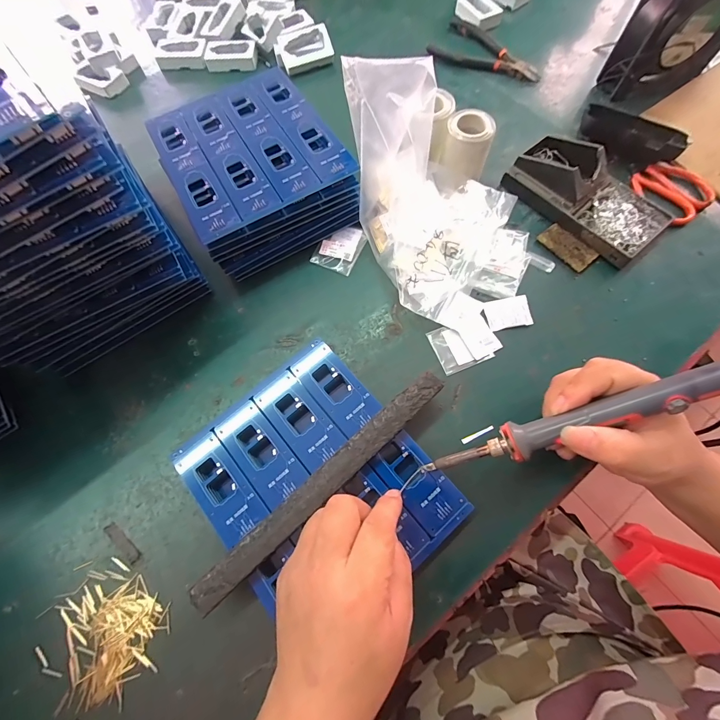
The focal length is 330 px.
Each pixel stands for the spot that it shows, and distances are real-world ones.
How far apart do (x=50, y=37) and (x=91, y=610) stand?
77.1 centimetres

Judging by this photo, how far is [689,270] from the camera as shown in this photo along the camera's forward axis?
337 millimetres

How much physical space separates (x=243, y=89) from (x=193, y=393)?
0.336 meters

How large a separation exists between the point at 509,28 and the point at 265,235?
1.647ft

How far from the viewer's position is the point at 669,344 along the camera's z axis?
31.5 cm

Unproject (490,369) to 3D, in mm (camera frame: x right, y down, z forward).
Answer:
(123, 8, 312)

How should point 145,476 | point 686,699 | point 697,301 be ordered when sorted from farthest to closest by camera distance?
point 697,301, point 145,476, point 686,699

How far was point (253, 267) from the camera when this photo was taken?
13.53 inches

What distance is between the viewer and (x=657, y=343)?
31.6 centimetres

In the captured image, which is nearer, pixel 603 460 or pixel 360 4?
pixel 603 460

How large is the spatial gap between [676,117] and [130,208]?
59.3 centimetres

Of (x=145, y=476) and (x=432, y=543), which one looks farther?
(x=145, y=476)

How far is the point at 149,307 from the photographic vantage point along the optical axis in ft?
1.050

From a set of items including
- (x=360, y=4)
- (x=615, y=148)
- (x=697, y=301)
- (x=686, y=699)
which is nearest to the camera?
(x=686, y=699)

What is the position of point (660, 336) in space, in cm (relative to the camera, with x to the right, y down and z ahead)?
(28.6, -2.2, 31.8)

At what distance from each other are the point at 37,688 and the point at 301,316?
35.3cm

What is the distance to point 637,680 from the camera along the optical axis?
205 mm

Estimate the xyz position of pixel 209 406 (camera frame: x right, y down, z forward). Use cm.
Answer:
(-14.0, 4.3, 31.1)

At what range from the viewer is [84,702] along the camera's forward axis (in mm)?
245

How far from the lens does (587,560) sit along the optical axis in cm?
38.9

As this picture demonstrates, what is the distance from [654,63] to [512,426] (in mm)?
493

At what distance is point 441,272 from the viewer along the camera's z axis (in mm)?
321

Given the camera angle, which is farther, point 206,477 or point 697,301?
point 697,301
